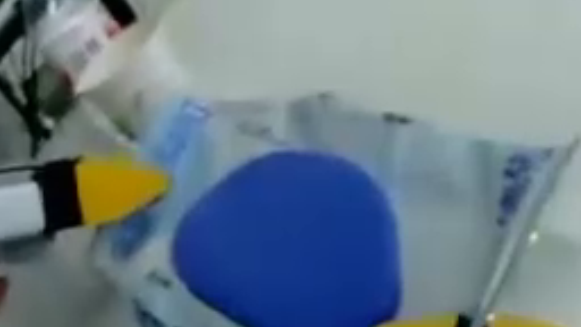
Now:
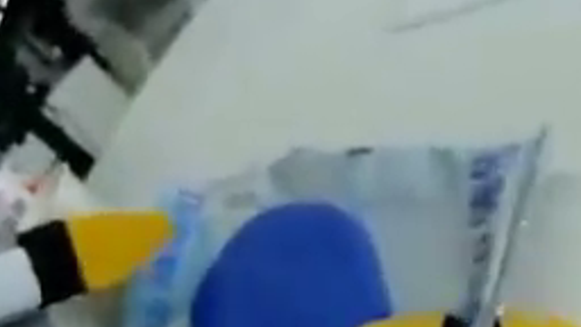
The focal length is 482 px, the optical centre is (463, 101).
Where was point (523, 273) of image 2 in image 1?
[565, 193]
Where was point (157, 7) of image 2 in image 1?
out of view
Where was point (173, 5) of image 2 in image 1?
out of view
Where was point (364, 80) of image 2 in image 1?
[451, 14]
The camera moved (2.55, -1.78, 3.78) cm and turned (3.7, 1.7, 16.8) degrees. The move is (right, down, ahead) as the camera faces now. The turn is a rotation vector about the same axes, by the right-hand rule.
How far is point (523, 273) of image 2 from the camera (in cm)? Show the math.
In image 1: (565, 193)
Lens distortion: too large to triangulate
Depth by eye ~ 13.8 cm
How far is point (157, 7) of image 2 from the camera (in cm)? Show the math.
In image 1: out of view, so can't triangulate
Depth by eye ~ 166.4 cm
